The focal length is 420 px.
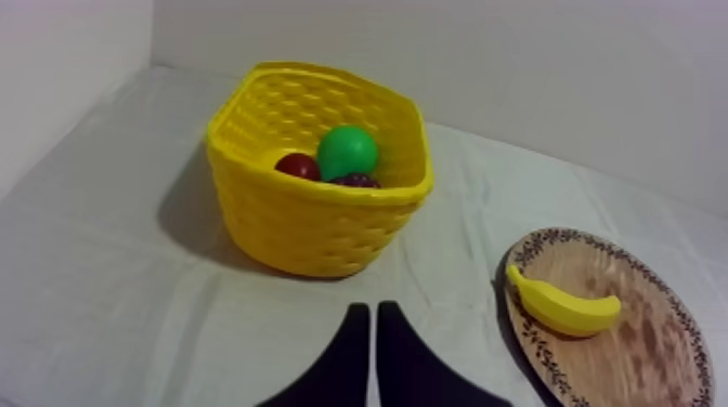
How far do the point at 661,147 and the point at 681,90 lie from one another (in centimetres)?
12.6

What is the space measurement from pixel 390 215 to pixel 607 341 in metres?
0.270

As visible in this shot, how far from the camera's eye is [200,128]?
521 millimetres

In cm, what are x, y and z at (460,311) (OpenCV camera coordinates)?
(8.8, 9.4, 36.5)

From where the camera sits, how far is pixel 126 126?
0.491 m

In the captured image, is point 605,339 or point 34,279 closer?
point 34,279

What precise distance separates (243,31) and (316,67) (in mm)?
244

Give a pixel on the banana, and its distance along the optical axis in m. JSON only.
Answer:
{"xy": [562, 305], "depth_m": 0.348}

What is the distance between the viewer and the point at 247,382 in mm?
271

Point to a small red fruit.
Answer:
(297, 166)

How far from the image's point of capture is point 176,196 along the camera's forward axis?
1.338 ft

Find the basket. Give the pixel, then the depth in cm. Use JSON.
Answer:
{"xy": [313, 227], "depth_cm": 30.3}

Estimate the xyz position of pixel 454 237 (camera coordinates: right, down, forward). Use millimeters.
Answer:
(98, 33, 447)

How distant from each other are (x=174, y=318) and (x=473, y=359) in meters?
0.244

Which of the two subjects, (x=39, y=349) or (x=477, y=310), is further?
(x=477, y=310)

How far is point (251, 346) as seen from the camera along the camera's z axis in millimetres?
295

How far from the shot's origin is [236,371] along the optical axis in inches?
10.82

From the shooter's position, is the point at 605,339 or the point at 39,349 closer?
the point at 39,349

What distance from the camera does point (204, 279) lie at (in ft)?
1.094

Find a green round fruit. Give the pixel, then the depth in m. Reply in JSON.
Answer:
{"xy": [347, 152], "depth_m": 0.425}

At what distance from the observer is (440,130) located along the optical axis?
66.8 cm
